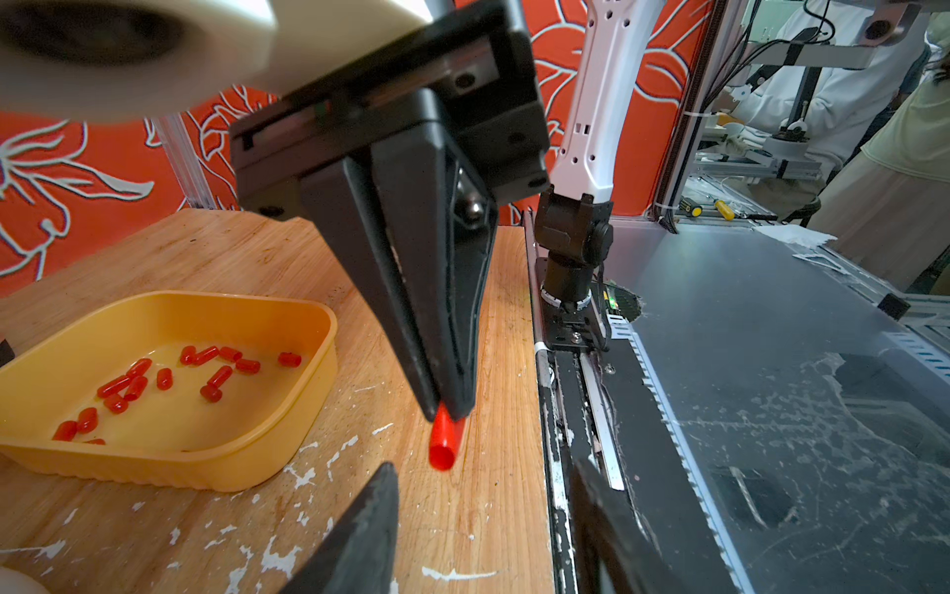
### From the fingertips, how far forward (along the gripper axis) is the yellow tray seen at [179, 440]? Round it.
14 centimetres forward.

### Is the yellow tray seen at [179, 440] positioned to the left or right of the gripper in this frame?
Left, that's it.

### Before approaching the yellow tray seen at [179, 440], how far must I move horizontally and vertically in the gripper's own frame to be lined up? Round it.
Go 26 centimetres left and 15 centimetres down.

